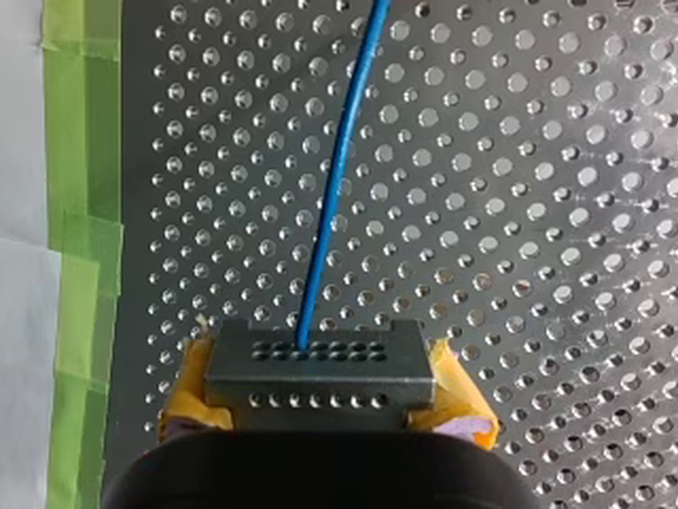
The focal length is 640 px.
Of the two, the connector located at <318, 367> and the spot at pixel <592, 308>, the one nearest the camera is the connector located at <318, 367>.
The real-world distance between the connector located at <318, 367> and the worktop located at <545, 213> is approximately 241 mm.
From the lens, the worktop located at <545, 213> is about 326 mm away.
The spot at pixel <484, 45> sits 316 mm from the camera.
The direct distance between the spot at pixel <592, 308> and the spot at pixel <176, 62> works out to 256 mm.
